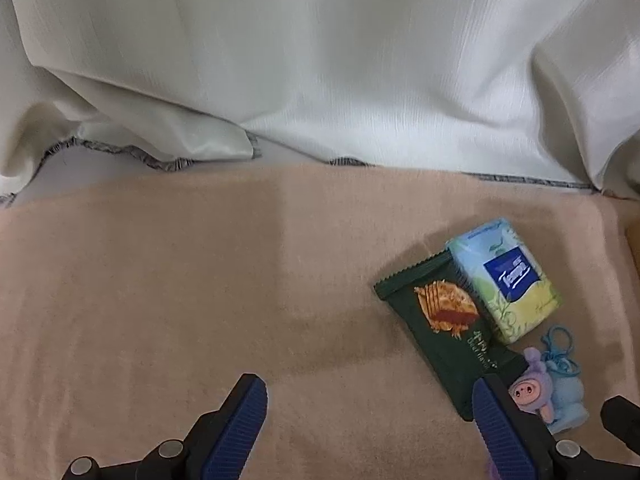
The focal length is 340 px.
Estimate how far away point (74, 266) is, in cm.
20.3
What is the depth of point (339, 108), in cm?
20.8
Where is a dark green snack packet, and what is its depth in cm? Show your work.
Location: (451, 333)
Opposite edges: (422, 352), (480, 313)
Size in the image = sqrt((480 - 422)^2 + (352 - 313)^2) = 70 px
Physical size: about 4.1 cm
Depth = focal length * physical size / size in the image = 340 * 4.1 / 70 = 19.9 cm
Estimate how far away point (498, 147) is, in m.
0.246
